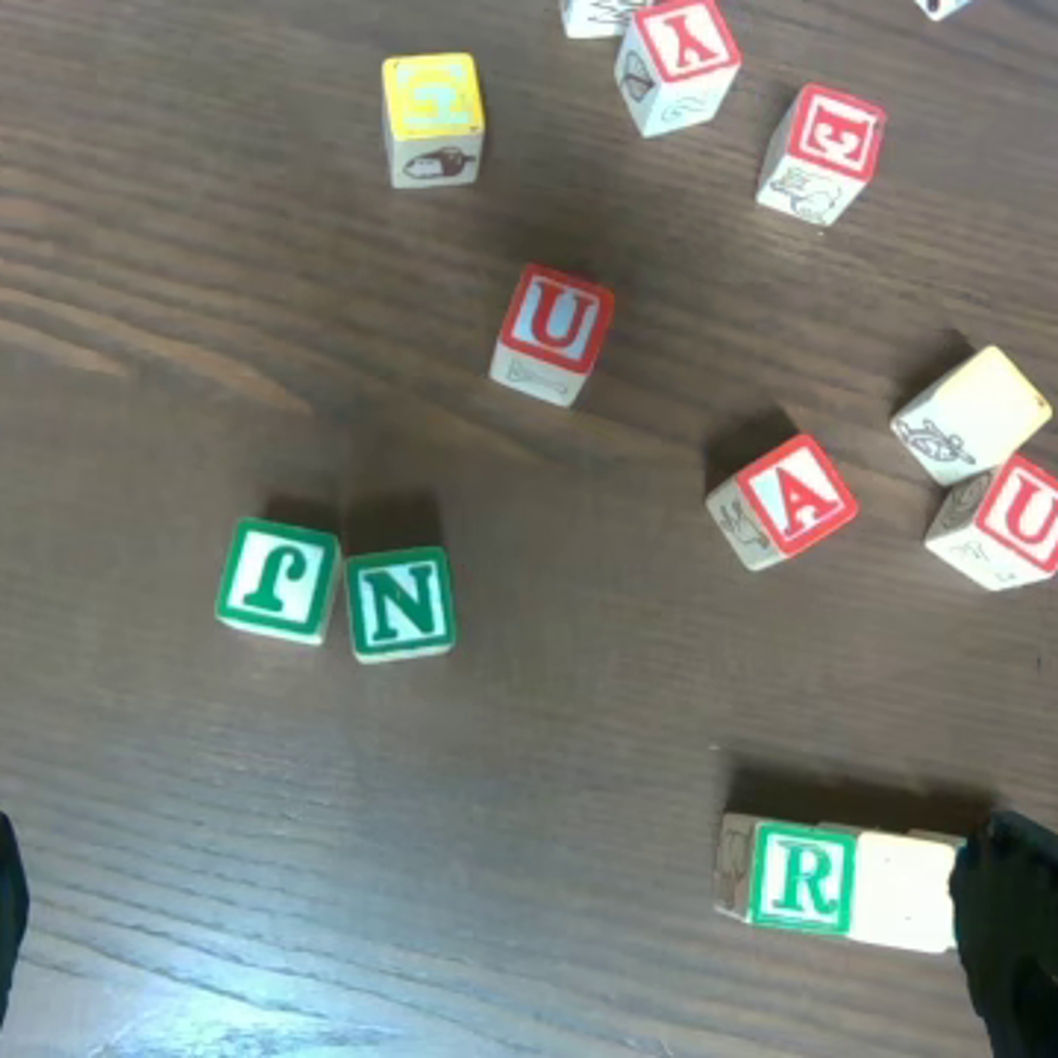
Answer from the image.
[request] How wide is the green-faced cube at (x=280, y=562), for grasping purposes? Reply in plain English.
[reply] The green-faced cube at (x=280, y=562) has a width of 0.030 m.
